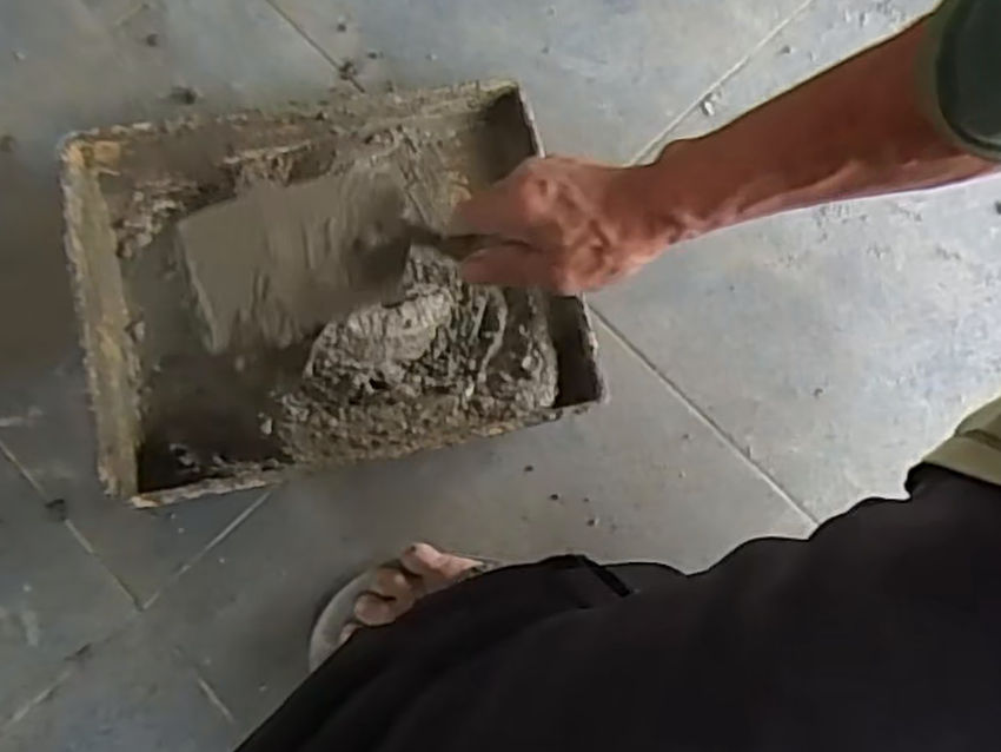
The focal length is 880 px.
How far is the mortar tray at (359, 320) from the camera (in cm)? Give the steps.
Opposite edges: (85, 379), (587, 306)
Physical size ≈ 38.1 cm
Apparent size = sqrt((587 - 85)^2 + (379 - 306)^2) = 507 px
Distance = focal length * physical size / apparent size = 880 * 38.1 / 507 = 66.1 cm
